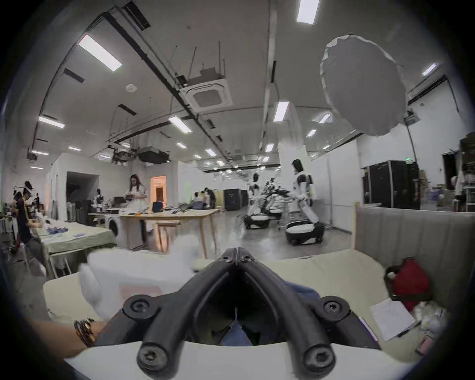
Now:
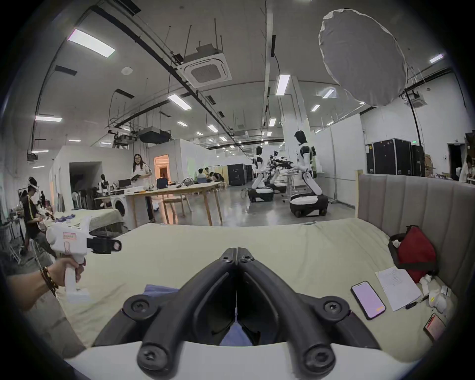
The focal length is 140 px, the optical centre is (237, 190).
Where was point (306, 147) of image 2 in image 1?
[303, 175]
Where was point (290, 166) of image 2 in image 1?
[287, 195]
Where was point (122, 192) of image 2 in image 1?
[117, 212]
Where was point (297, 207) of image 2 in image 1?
[293, 236]
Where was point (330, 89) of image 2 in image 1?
[326, 114]
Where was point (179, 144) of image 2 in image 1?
[176, 166]
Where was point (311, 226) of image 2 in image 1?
[308, 261]
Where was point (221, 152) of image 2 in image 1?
[217, 175]
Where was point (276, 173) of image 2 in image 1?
[272, 200]
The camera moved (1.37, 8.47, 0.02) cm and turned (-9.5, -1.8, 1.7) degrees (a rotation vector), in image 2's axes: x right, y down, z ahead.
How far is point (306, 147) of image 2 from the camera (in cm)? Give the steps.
In image 1: (303, 175)
Lens distortion: too large to triangulate
Depth by eye ~ 209.2 cm
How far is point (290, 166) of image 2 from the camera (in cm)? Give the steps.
In image 1: (287, 195)
Lens distortion: small
Corrected for the turn = (287, 195) rotated by (9.5, 1.8, -1.7) degrees = (292, 170)
Parallax in y = 170 - 166 = 4 px, too small to triangulate
Depth by eye ~ 218.2 cm
